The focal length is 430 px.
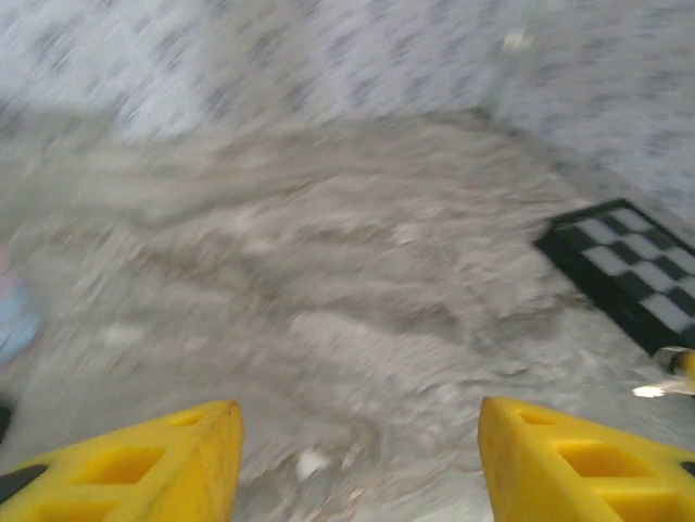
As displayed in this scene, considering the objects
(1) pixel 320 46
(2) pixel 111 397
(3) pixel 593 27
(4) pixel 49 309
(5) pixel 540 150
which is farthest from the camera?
(5) pixel 540 150

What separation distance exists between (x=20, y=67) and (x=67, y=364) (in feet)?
1.040

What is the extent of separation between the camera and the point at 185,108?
1.772 ft

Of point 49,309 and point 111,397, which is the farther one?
point 49,309

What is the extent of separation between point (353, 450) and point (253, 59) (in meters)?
0.481

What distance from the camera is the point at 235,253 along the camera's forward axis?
0.424 m

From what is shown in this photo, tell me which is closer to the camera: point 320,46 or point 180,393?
point 180,393

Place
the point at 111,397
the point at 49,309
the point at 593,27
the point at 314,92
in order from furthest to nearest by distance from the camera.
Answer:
the point at 593,27 > the point at 314,92 > the point at 49,309 > the point at 111,397

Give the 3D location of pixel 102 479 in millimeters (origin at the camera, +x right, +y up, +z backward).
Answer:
(-40, -35, -67)

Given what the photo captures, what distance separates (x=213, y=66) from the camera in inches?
20.69

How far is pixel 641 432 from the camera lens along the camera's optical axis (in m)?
0.379

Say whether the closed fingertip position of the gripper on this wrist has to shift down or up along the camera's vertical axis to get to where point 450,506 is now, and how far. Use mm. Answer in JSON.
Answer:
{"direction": "down", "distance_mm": 138}

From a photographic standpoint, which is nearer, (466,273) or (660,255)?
(466,273)

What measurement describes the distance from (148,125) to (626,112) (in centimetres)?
71.1

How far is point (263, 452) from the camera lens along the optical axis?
11.72 inches

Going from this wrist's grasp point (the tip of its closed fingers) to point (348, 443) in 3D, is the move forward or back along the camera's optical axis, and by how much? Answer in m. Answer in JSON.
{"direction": "forward", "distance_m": 0.223}

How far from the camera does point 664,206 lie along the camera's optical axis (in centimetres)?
66.1

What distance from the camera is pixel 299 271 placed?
1.399ft

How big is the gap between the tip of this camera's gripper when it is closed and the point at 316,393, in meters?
0.257

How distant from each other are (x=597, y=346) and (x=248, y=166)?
1.472ft

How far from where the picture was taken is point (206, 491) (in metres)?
0.073

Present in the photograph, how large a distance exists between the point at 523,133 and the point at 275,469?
771 mm

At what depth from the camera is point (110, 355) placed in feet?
1.059

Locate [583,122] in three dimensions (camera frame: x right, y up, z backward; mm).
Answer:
(400, 241, -732)

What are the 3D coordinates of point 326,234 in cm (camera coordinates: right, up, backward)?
(-2.9, 3.0, -47.4)

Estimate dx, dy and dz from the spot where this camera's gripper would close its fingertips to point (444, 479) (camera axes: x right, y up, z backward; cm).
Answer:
(6.7, -12.5, -22.0)

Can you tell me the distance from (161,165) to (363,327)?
0.308m
